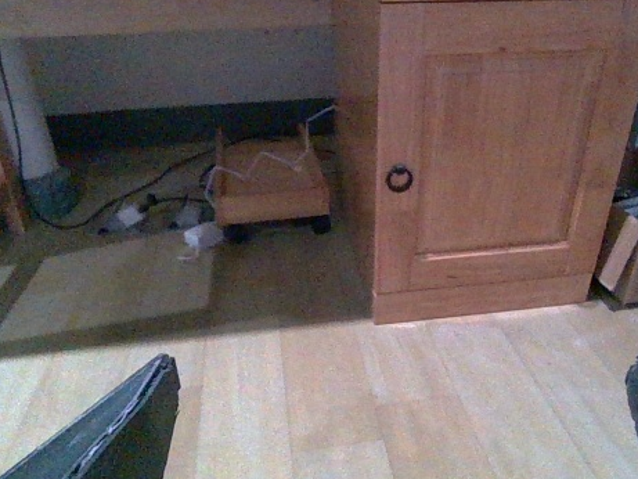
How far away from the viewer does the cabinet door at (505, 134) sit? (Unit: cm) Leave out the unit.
84.8
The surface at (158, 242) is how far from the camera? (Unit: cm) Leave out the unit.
124.4
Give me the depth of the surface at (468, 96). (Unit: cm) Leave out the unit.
81.8
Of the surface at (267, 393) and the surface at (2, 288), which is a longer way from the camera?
surface at (2, 288)
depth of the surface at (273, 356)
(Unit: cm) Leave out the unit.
91.4
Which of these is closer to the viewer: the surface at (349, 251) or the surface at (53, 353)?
surface at (53, 353)
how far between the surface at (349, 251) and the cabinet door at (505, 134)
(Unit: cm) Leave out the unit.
44.1
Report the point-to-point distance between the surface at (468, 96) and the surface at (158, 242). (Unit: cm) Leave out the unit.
75.2
